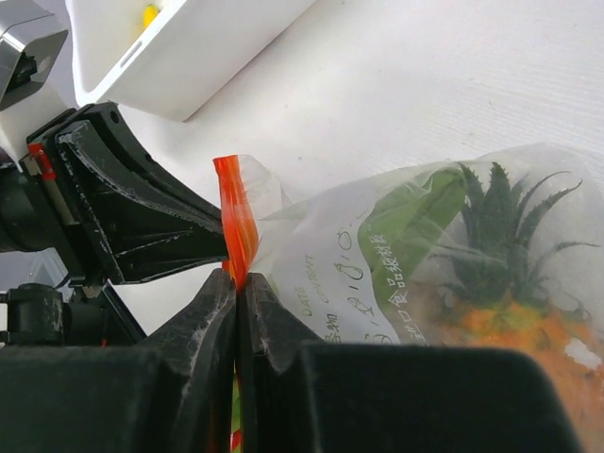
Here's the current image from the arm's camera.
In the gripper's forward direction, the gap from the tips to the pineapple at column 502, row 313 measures 2 in.
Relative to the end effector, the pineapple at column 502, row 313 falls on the right.
